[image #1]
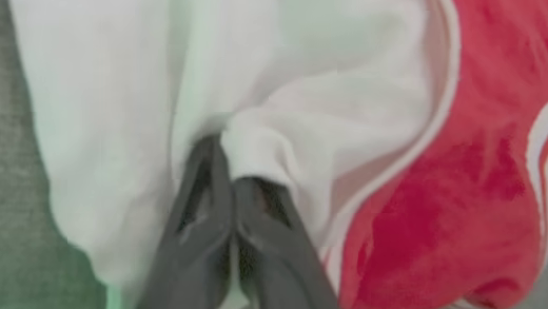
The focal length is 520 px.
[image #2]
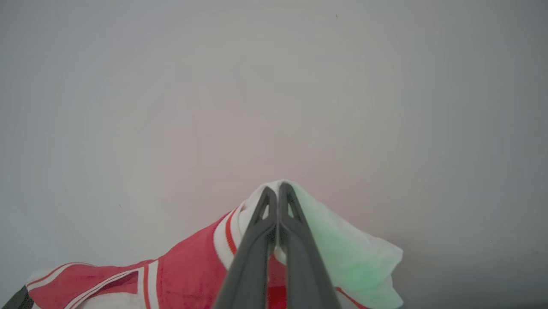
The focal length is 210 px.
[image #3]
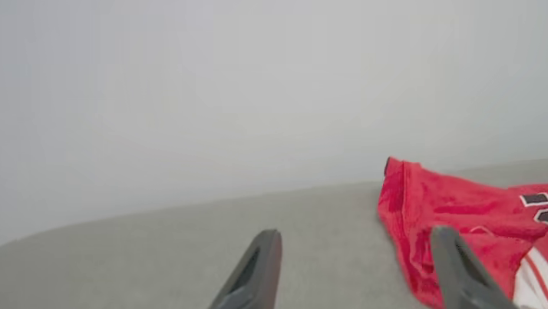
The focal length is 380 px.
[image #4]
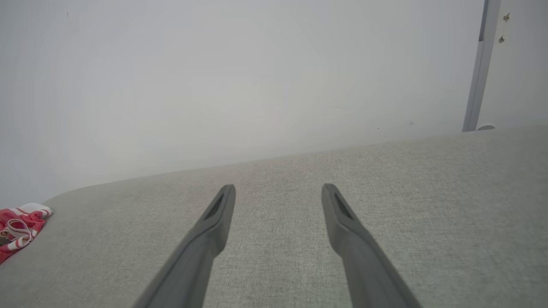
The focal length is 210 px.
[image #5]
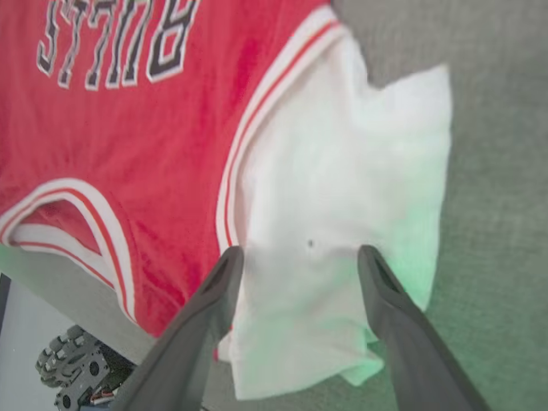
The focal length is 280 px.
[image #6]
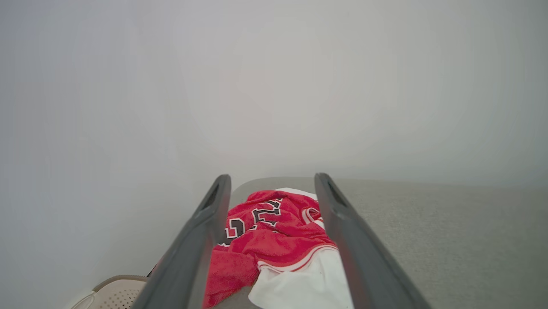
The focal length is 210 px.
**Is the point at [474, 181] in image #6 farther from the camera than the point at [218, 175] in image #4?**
Yes.

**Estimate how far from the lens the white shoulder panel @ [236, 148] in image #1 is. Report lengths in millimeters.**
90 millimeters.

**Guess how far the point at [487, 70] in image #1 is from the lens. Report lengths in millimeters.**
162 millimeters.

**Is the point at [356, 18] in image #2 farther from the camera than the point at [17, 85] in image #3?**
No.

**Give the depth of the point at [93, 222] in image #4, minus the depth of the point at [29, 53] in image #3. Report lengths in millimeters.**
-219 millimeters.

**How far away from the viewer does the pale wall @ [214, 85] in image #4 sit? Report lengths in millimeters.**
448 millimeters.

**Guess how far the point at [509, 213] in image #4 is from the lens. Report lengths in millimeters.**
165 millimeters.

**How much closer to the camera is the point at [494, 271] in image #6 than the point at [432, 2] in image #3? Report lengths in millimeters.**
283 millimeters.

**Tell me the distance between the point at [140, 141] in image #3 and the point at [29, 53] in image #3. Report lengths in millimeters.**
158 millimeters.

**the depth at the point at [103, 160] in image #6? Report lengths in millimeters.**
567 millimeters.

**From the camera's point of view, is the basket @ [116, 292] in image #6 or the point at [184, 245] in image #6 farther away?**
The basket @ [116, 292] in image #6.

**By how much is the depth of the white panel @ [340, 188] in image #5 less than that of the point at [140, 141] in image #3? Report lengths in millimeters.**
465 millimeters.

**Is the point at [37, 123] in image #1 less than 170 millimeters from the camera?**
Yes.

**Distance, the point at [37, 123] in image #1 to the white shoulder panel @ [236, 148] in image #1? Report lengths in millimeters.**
33 millimeters.

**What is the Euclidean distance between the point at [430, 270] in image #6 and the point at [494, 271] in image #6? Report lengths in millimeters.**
79 millimeters.

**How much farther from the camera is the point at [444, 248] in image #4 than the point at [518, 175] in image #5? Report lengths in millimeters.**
58 millimeters.

